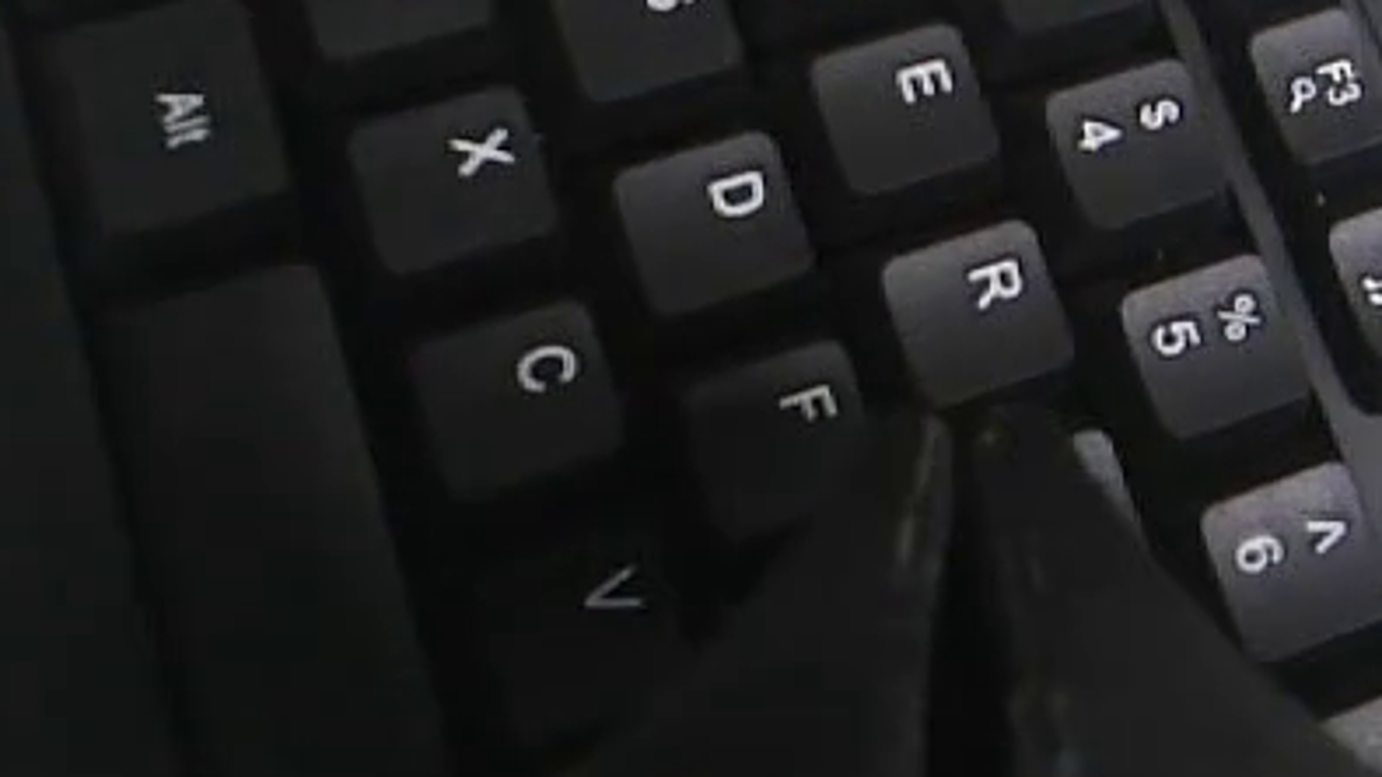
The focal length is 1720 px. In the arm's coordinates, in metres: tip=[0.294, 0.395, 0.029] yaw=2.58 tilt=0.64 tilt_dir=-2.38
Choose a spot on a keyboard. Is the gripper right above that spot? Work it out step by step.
Keyboard: pixel (519, 71)
Where the gripper would land: (901, 623)
Error right in the image ≈ -0.033 m
Error up in the image ≈ 0.044 m
Image right, in the arm's axes = (cos(yaw), sin(yaw)) = (cos(2.58), sin(2.58)) = (-0.846, 0.533)
Image up, in the arm's axes = (-sin(yaw), cos(yaw)) = (-0.533, -0.846)
Move = error right × image right + error up × image up = -0.033 × (-0.846, 0.533) + 0.044 × (-0.533, -0.846) = (0.004, -0.055) m
Target = tip + move = (0.294, 0.395) + (0.004, -0.055) = (0.298, 0.340) m
Length of the move = √(0.004² + (-0.055)²) = 0.055 m
Lined up (within 0.02 m)? 0.055 ≥ 0.02, so no
